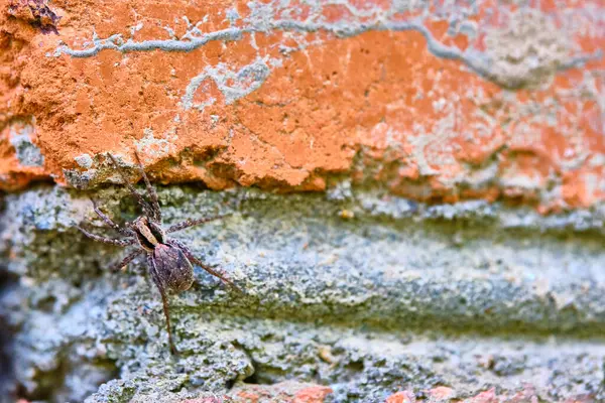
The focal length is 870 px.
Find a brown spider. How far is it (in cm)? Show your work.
Position in the image: (156, 245)
Edges: (108, 154), (174, 352)
Span in the image = sqrt((174 - 108)^2 + (352 - 154)^2) = 209 px
Physical span: about 2.8 cm
Depth = focal length * physical span / span in the image = 870 * 2.8 / 209 = 11.7 cm
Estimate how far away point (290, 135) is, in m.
0.119
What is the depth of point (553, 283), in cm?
13.0
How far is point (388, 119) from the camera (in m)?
0.123
